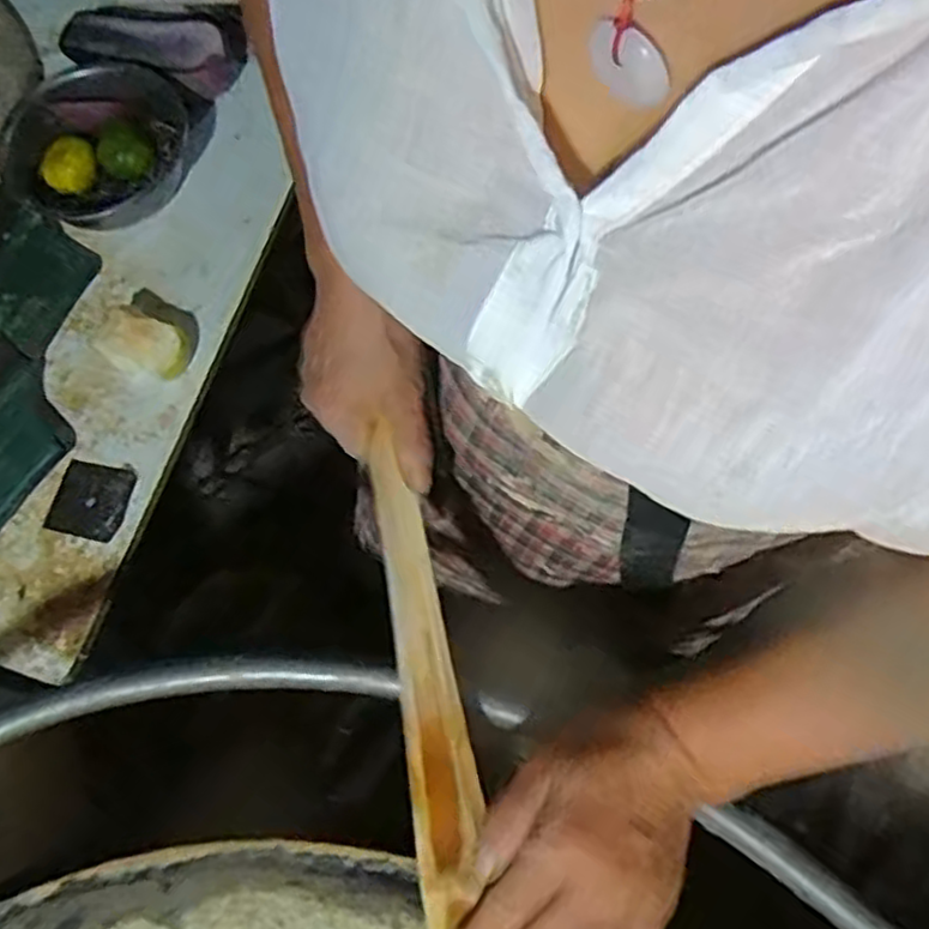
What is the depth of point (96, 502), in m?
0.673
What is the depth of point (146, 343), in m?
0.693
